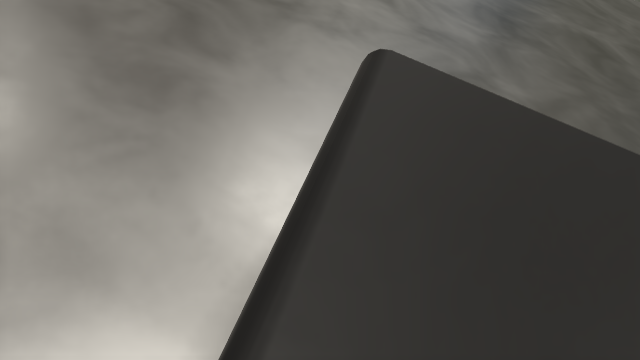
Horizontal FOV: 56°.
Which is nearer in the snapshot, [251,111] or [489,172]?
[489,172]

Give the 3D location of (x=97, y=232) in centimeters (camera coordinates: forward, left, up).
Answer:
(19.5, 7.2, -1.7)

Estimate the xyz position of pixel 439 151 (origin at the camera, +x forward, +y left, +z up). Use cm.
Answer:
(16.6, -3.3, 0.8)

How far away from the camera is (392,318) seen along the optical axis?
0.11 metres

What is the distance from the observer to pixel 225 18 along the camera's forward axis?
0.34 meters

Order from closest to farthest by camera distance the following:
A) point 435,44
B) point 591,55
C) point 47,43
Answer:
point 47,43, point 435,44, point 591,55

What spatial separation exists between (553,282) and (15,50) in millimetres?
232

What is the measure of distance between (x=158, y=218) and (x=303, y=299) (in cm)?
11.2

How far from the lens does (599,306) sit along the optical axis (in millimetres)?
136

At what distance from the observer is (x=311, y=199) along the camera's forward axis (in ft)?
0.44

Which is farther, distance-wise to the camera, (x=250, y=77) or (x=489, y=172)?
(x=250, y=77)

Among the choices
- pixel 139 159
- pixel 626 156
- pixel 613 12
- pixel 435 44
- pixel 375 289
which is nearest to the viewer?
pixel 375 289

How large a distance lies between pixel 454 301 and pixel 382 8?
343 mm

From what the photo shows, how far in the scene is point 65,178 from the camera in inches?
8.22

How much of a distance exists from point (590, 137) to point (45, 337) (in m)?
0.18

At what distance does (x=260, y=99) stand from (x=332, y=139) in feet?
0.44

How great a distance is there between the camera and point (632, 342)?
130 millimetres

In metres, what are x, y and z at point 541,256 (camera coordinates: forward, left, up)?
(0.144, -0.053, -0.018)

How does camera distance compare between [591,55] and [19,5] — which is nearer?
[19,5]

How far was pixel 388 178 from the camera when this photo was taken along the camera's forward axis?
0.15 m

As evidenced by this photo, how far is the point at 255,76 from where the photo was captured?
0.992 ft

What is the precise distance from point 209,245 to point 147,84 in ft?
0.32

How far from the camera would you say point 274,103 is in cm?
28.9
